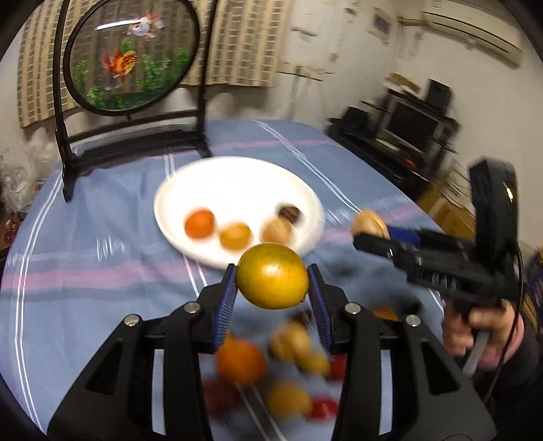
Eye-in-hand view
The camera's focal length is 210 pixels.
Calculate the distance from the loose fruits at (242, 362) to the tan fruit at (369, 224).
Answer:
16.8 centimeters
what depth is the tan fruit at (369, 224) at
Answer:
18.1 centimeters
Who's closer to the camera, the white plate at (238, 190) or point (394, 139)?
Answer:
The white plate at (238, 190)
How far back from the lens is the yellow-green citrus fruit at (272, 275)?
Answer:
10.5 centimeters
Please give distance of the yellow-green citrus fruit at (272, 275) from point (421, 144).
Answer:
155.1 centimeters
In three-dimensional space, how far apart are the white plate at (238, 190) and point (405, 77)?
Answer:
152.7 centimeters
Can you tell if point (405, 77) is more than 40 centimeters away from the camera? True or false?
Answer:
True
Tell me how far into the scene the loose fruits at (242, 362) sits, measured from the camera.
Answer:
14.3 centimeters
